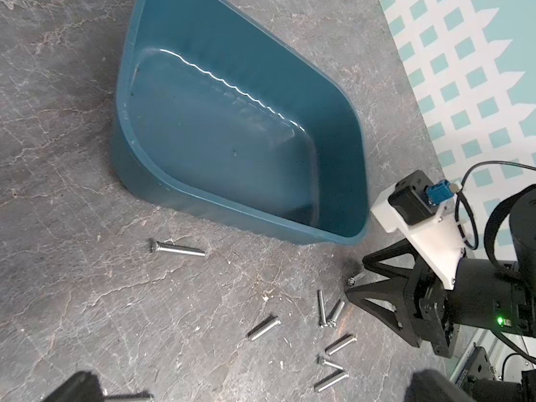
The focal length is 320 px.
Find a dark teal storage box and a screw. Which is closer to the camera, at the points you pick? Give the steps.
Dark teal storage box: at (238, 130), depth ≈ 31.5 cm
Screw: at (157, 246), depth ≈ 23.3 cm
Comparison: 23.3 < 31.5
Closer: screw
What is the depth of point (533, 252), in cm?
20.8
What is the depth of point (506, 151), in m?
0.618
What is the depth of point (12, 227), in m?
0.188
